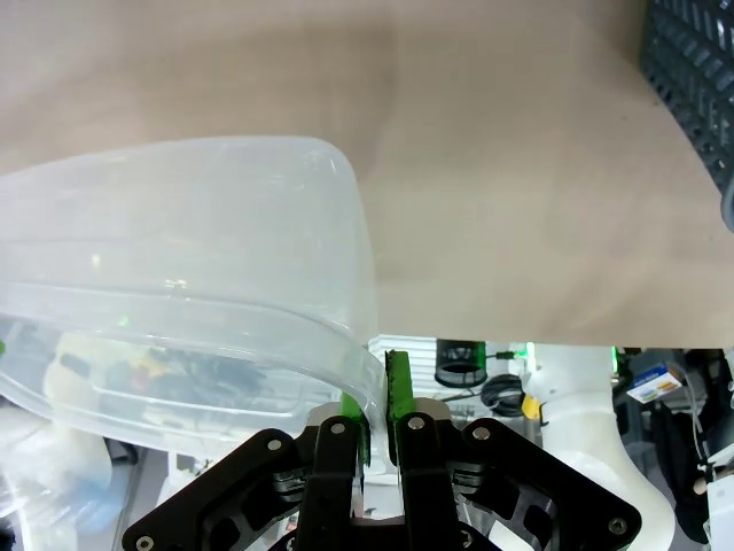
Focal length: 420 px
How much farther from the viewer is the point at 403,250 than the point at 535,155? [m]
0.086
Find the depth of the point at 356,57. [m]
0.219
If I'm looking through this camera, how far away is the point at 112,145? [m]
0.279
The point at 688,460 and the point at 454,35: which of them is farther from the lens?
point at 688,460
Camera-to-point at 315,39 range? [m]
0.211
